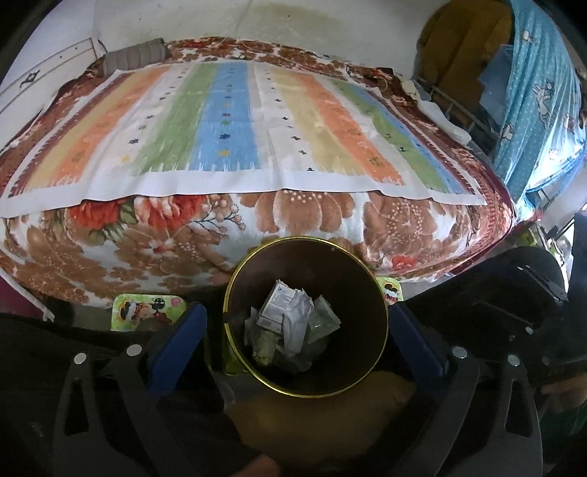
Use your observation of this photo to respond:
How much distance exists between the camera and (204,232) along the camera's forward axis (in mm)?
328

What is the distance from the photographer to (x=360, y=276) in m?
0.377

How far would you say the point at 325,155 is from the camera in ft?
1.391

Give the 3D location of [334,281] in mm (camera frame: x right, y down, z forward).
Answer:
(72, 76, 432)

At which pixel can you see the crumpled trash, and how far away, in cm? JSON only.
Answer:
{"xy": [290, 327], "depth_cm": 42.1}

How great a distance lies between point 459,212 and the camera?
0.496m

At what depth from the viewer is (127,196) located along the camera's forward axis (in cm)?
26.0

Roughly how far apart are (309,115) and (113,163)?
19.33 inches

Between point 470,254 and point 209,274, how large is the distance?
0.828 meters

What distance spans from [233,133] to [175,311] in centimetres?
43.2

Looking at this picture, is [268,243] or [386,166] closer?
[268,243]

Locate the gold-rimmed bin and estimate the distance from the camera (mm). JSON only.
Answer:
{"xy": [234, 287], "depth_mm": 306}

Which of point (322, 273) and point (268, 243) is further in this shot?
point (322, 273)

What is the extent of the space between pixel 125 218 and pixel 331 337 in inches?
17.48

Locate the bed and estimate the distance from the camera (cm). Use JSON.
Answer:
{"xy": [234, 120], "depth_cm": 43.8}

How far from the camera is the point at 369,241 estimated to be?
43.8 centimetres

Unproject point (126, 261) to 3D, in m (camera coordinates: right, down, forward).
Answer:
(-0.321, 0.035, 0.333)

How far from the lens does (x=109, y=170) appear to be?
10.66 inches

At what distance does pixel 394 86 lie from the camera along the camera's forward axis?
3.430 feet

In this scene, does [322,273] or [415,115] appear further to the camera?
[415,115]
